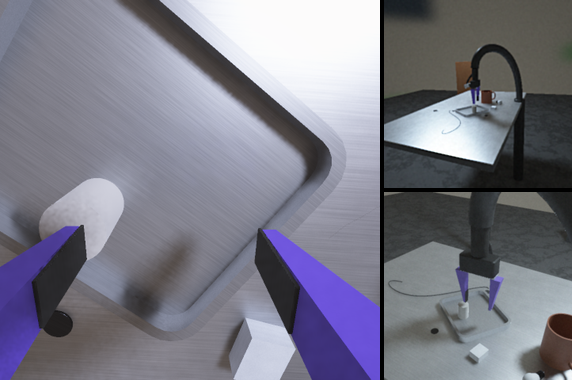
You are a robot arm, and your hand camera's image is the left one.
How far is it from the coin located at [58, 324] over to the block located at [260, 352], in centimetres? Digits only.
13.9
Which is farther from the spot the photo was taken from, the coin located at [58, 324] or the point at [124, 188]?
coin located at [58, 324]
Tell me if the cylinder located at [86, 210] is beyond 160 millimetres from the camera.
No
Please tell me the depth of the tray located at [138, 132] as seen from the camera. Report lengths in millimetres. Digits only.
153
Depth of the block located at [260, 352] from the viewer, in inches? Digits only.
7.1
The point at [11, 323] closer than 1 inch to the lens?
No
